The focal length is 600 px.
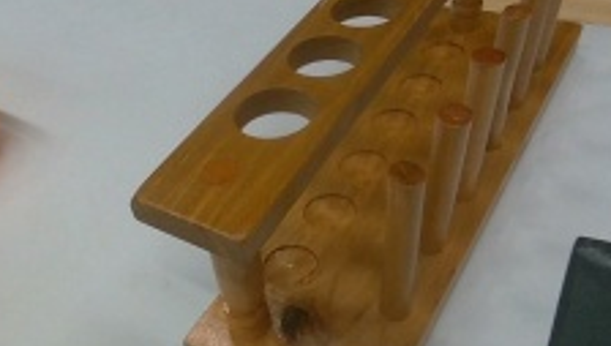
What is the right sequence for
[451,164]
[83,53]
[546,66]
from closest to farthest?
1. [451,164]
2. [546,66]
3. [83,53]

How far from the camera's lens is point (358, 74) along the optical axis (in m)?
0.178

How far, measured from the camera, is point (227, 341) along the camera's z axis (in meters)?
0.193

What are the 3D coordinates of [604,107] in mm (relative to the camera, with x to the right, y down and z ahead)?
(130, -28, 294)

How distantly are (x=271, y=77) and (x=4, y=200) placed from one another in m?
0.176

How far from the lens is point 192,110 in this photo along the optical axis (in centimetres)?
32.0

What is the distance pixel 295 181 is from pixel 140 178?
0.503ft

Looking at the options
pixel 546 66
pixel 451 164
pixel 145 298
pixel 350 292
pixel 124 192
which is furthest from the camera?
pixel 546 66

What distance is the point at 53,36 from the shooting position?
402 mm

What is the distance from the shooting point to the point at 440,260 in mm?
215

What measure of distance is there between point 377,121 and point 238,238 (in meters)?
0.156

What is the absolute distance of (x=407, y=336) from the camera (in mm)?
192

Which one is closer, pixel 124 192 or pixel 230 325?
pixel 230 325

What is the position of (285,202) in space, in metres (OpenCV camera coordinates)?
(-0.005, 0.007, 0.147)

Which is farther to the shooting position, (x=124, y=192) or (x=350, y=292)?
(x=124, y=192)

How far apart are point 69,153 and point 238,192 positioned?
19.1 centimetres

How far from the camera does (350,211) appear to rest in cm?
23.6

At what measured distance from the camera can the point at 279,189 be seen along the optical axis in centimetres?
14.4

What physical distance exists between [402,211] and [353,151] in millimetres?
99

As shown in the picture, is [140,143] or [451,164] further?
[140,143]

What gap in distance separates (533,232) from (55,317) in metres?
0.188

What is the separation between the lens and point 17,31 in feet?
1.358

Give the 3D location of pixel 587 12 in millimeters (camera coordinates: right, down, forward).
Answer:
(163, -94, 394)
